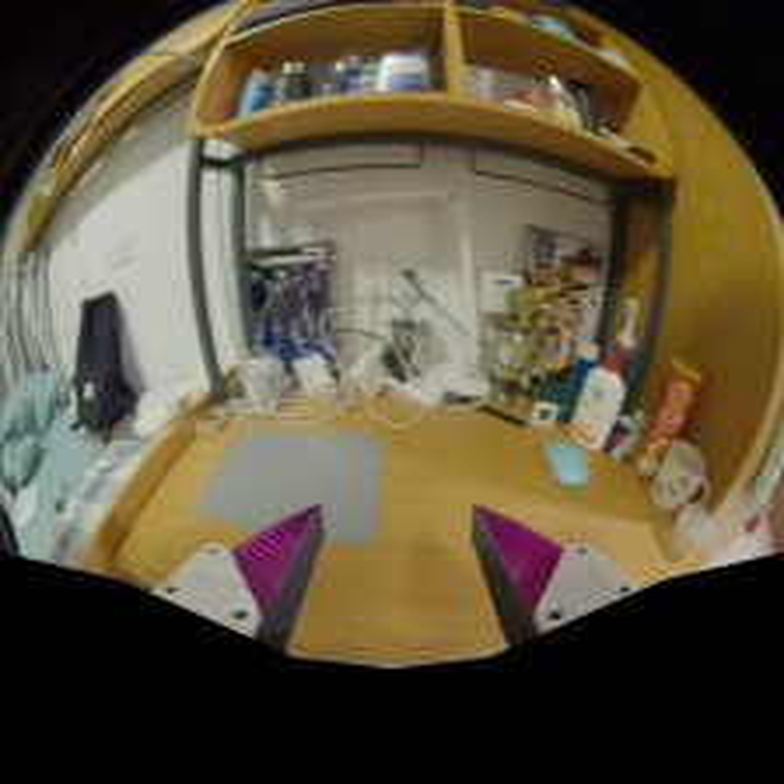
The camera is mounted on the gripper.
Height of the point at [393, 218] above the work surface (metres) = 0.353
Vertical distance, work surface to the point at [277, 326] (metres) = 0.131
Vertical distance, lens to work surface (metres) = 0.328
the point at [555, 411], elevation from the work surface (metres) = 0.027
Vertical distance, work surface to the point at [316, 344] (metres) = 0.086
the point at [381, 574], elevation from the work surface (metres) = 0.000
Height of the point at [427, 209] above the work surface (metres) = 0.376
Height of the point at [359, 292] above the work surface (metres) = 0.187
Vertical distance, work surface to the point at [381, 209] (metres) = 0.374
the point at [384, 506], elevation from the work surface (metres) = 0.000
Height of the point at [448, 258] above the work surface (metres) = 0.268
